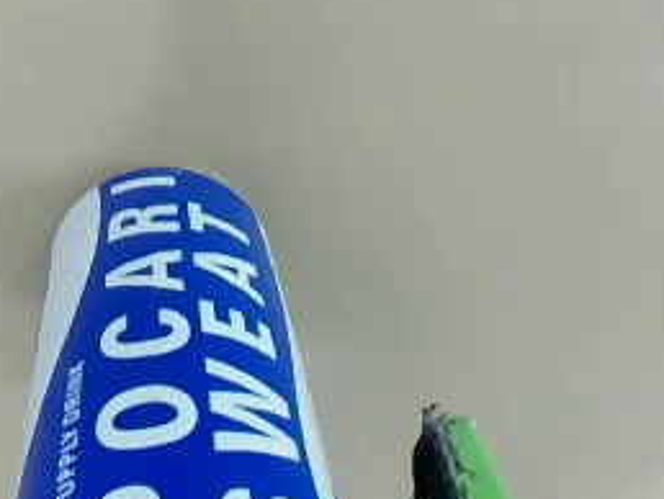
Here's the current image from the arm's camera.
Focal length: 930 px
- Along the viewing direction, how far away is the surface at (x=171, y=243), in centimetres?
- 17.3 centimetres
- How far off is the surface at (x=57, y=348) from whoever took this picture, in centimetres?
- 15.3 centimetres
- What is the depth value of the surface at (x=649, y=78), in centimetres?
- 22.4 centimetres
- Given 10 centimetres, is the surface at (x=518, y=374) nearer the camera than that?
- no
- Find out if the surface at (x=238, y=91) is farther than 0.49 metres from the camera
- no
